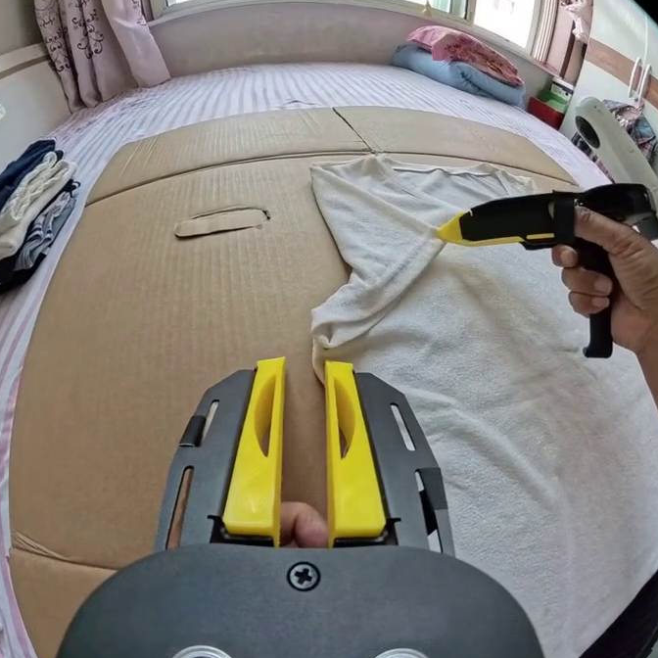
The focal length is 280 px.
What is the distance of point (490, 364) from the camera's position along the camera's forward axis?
299 mm

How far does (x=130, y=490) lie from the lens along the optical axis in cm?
19.2

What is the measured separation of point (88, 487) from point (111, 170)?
75.3 cm

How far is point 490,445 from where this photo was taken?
0.248m

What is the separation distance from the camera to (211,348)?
11.15 inches

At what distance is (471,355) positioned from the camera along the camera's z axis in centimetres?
30.2

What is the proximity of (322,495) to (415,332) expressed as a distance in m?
0.201

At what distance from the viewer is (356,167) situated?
1.592 feet

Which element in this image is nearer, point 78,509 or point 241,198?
point 78,509

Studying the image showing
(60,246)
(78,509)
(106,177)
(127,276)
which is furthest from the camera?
(106,177)

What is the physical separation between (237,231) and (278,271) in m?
0.109

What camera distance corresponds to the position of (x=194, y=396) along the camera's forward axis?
0.827 feet

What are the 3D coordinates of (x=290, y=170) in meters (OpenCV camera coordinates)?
(-0.067, -0.310, 0.493)

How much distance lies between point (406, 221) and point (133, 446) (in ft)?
1.531

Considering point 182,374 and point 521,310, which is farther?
point 521,310

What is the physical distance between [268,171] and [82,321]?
1.380 feet

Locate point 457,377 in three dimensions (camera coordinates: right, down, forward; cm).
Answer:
(14.3, 5.0, 28.6)

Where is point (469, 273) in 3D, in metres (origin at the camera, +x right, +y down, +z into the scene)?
(0.203, -0.083, 0.374)

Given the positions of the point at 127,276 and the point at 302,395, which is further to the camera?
the point at 127,276

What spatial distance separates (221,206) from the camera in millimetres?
423

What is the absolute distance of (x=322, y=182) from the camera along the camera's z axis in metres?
0.445

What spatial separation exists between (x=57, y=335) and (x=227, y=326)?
272 millimetres

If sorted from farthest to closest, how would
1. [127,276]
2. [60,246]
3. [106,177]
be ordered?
1. [106,177]
2. [60,246]
3. [127,276]
